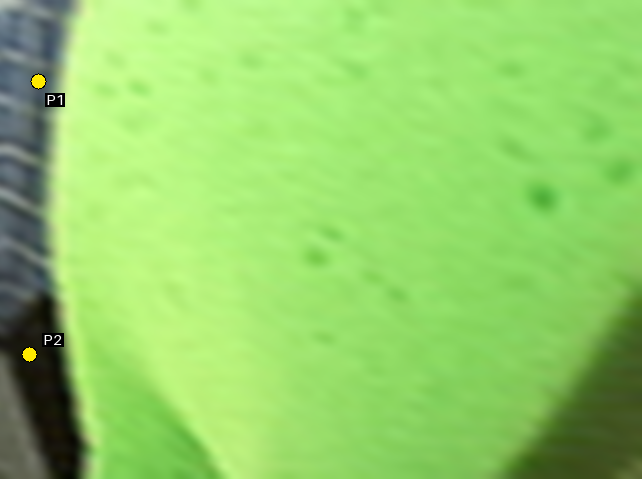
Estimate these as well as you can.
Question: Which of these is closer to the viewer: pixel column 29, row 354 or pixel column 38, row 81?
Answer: pixel column 29, row 354

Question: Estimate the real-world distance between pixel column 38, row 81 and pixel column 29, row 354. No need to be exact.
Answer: 16 in

